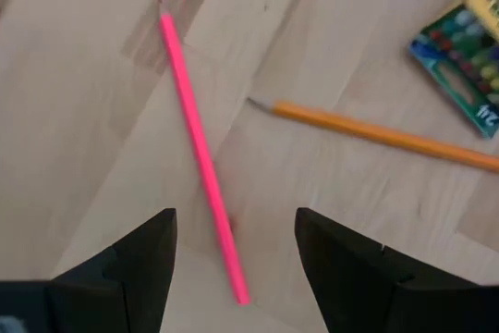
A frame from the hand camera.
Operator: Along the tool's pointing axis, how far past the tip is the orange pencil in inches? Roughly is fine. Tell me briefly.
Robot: 3 inches in the pointing direction.
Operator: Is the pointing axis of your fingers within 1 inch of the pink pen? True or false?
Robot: False.
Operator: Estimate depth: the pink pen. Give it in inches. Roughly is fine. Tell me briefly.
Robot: About 6 inches from the camera.
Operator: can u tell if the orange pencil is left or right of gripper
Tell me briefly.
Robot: For the orange pencil, it's right.
